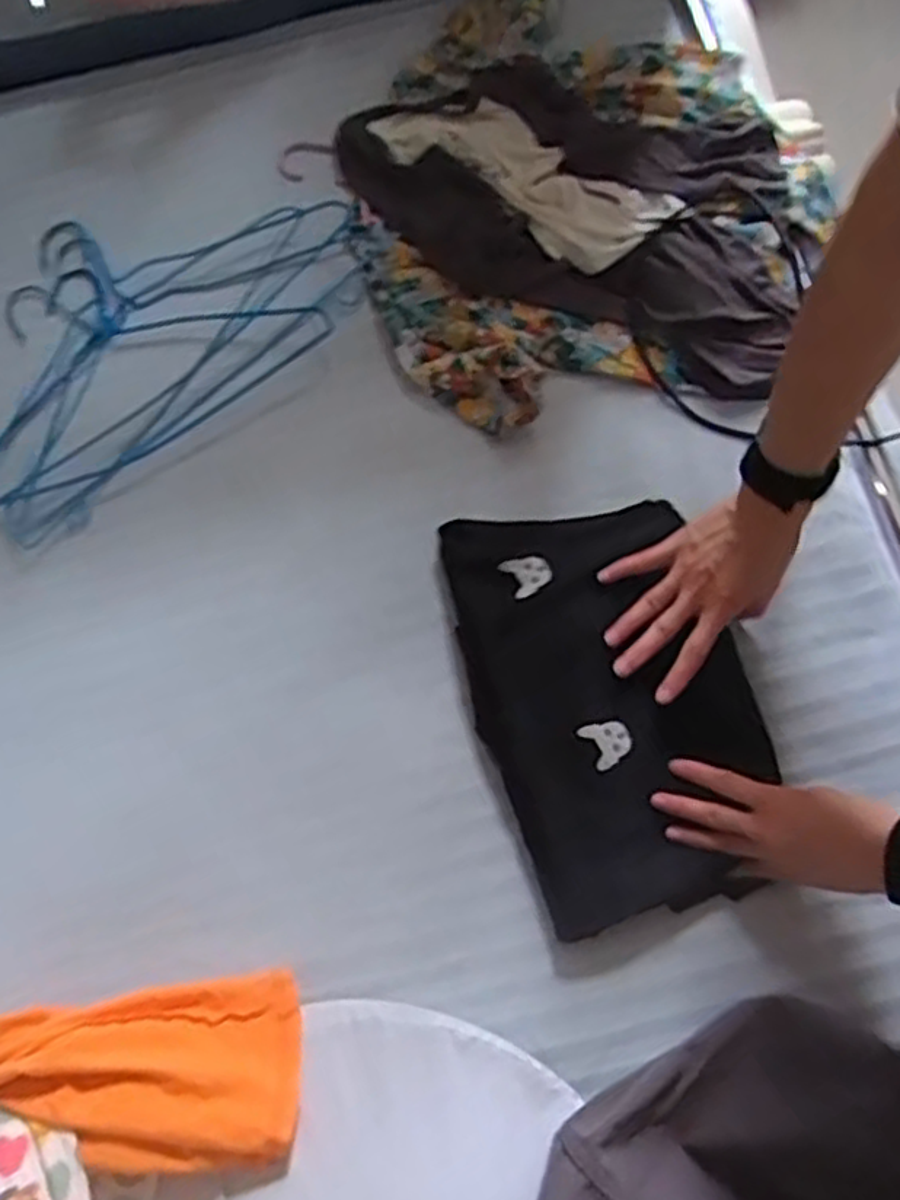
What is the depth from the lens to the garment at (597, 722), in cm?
70.0
